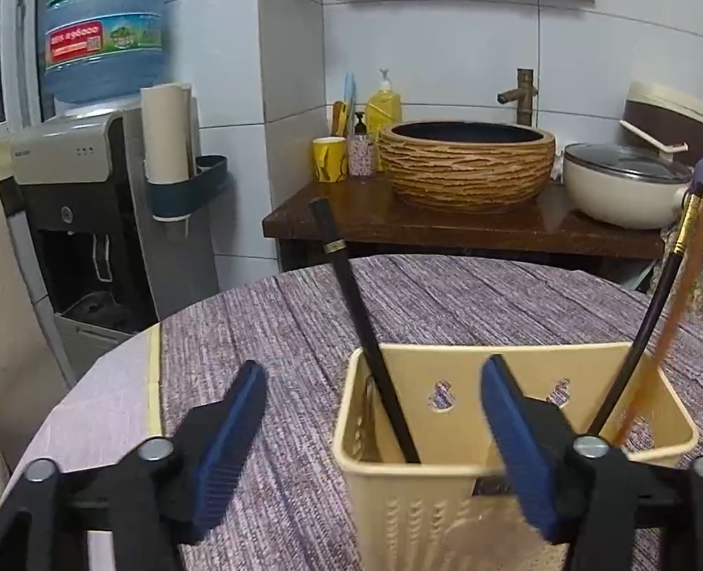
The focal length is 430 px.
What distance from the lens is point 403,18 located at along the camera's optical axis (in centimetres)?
97.0

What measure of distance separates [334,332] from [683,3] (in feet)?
4.179

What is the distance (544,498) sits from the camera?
6.5 cm

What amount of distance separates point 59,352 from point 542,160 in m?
1.145

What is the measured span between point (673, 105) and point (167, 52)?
3.742 ft

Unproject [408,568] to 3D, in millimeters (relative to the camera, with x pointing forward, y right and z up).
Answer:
(178, 26, -141)

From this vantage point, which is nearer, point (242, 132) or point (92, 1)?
point (92, 1)

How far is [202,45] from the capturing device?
29.07 inches

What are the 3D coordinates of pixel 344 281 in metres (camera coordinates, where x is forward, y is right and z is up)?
(0.180, -0.003, 0.002)

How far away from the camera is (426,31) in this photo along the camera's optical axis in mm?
973

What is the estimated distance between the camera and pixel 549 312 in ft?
1.567

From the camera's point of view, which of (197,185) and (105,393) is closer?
(105,393)

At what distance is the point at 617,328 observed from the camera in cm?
43.5

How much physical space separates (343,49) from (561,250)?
0.788m

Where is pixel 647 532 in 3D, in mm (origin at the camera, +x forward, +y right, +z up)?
(211, 205, -182)

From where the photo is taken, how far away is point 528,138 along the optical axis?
893 millimetres

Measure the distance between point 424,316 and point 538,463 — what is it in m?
0.421

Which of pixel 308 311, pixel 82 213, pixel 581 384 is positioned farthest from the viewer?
pixel 82 213

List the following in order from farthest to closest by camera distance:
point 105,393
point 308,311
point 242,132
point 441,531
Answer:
1. point 242,132
2. point 308,311
3. point 105,393
4. point 441,531

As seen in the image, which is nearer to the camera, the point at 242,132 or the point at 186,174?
the point at 186,174

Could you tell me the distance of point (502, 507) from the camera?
13.8cm

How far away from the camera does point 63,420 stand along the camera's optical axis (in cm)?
33.1

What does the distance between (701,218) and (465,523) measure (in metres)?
0.166
